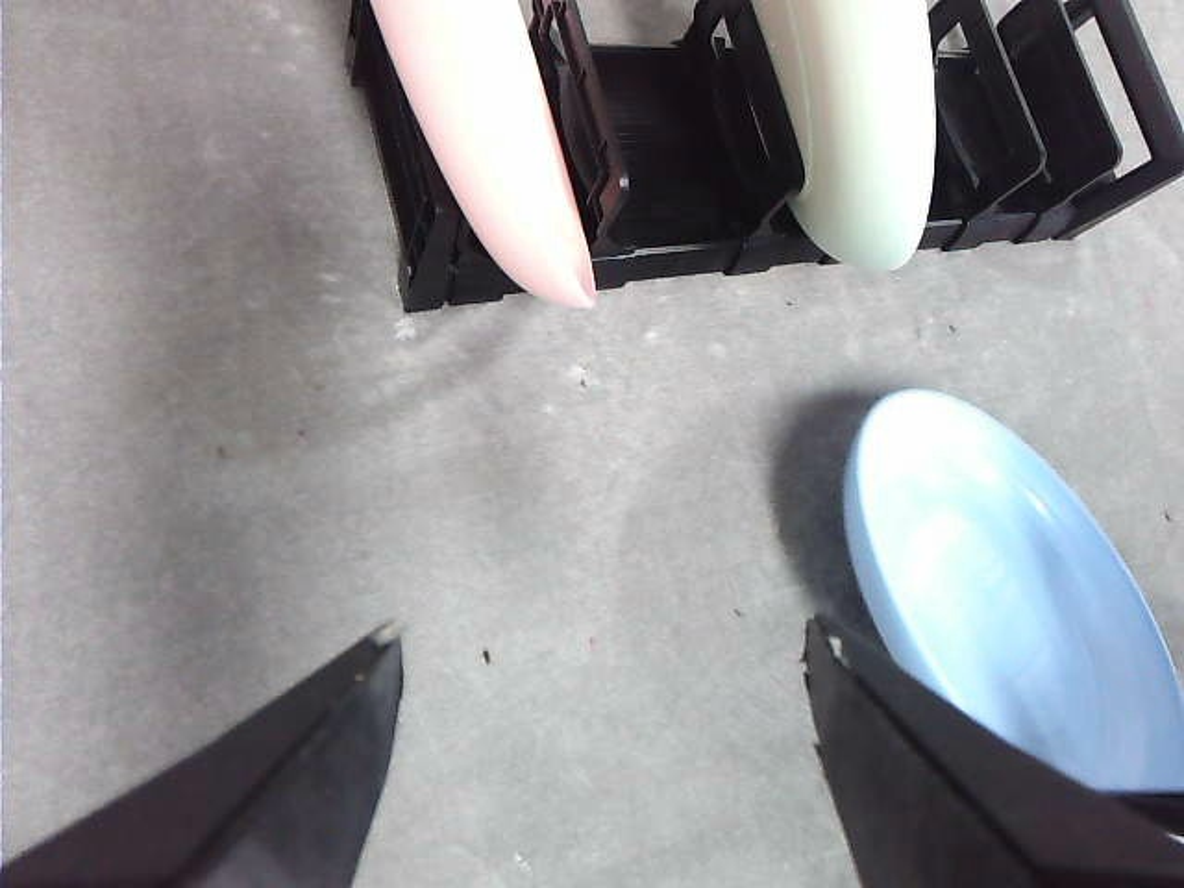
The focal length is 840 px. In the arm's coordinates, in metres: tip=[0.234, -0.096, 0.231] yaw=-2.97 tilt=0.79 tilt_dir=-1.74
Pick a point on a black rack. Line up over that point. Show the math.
Black rack: at (676, 134)
Where the gripper would land: (429, 726)
Error right in the picture: about 0.096 m
Error up in the picture: about 0.275 m
Picture right, in the arm's axes = (cos(yaw), sin(yaw)) = (cos(-2.97), sin(-2.97)) = (-0.985, -0.171)
Picture up, in the arm's axes = (-sin(yaw), cos(yaw)) = (0.171, -0.985)
Move = error right * picture right + error up * picture up = 0.096 * (-0.985, -0.171) + 0.275 * (0.171, -0.985) = (-0.048, -0.287) m
Target = tip + move = (0.234, -0.096) + (-0.048, -0.287) = (0.186, -0.383) m
Length of the move = sqrt((-0.048)^2 + (-0.287)^2) = 0.291 m
Already lined up (within 0.02 m)? 0.291 >= 0.02, so no
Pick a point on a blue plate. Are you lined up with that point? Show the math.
Blue plate: at (1001, 592)
Where the gripper would land: (429, 726)
Error right in the picture: about 0.274 m
Error up in the picture: about 0.065 m
Picture right, in the arm's axes = (cos(yaw), sin(yaw)) = (cos(-2.97), sin(-2.97)) = (-0.985, -0.171)
Picture up, in the arm's axes = (-sin(yaw), cos(yaw)) = (0.171, -0.985)
Move = error right * picture right + error up * picture up = 0.274 * (-0.985, -0.171) + 0.065 * (0.171, -0.985) = (-0.259, -0.111) m
Target = tip + move = (0.234, -0.096) + (-0.259, -0.111) = (-0.025, -0.207) m
Length of the move = sqrt((-0.259)^2 + (-0.111)^2) = 0.282 m
Lined up (within 0.02 m)? 0.282 >= 0.02, so no
